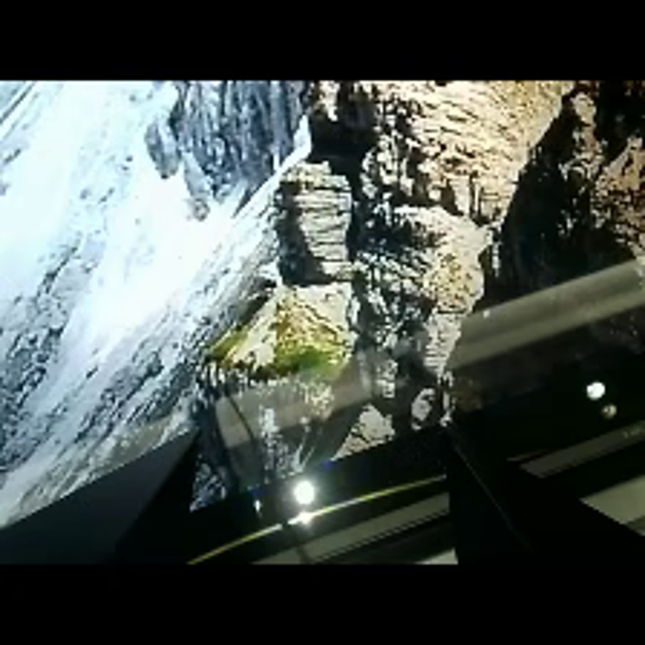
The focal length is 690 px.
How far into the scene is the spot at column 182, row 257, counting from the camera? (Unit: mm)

269 mm

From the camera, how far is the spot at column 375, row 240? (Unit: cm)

27.1 cm

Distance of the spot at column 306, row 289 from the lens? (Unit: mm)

272 mm

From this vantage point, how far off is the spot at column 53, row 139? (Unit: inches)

10.2 in

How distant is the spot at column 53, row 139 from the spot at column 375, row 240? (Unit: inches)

5.0 in

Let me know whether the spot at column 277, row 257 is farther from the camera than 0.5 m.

nope

